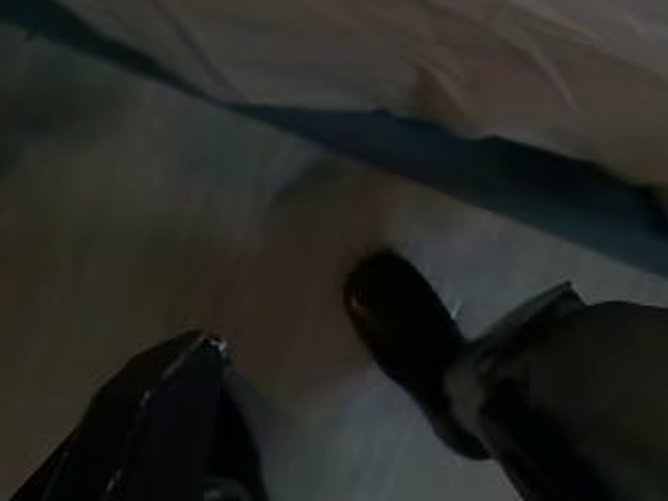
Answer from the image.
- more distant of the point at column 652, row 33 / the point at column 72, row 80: The point at column 72, row 80.
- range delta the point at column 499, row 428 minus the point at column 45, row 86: -25.9 cm.
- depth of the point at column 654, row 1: 21.3 cm.
